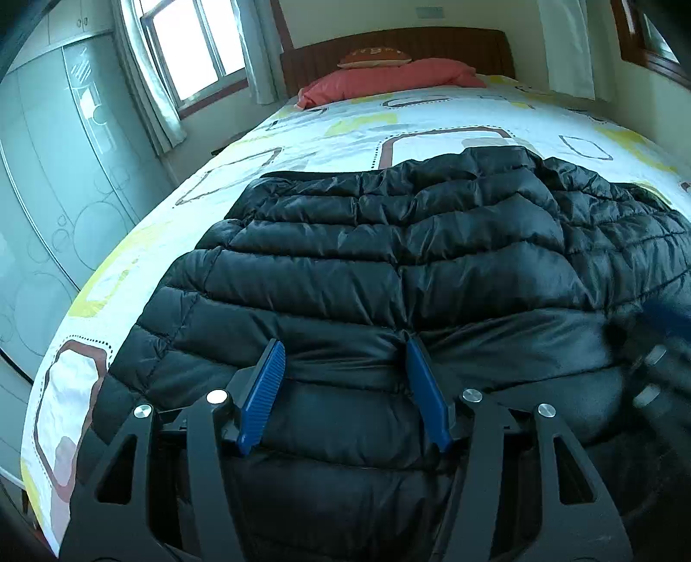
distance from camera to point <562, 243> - 11.3 cm
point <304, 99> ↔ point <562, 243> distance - 132.1 cm
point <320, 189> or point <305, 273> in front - point <305, 273>
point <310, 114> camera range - 87.4 cm
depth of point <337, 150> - 42.7 cm
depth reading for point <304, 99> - 106.6 cm
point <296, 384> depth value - 10.8 cm
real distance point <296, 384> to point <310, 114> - 103.1 cm
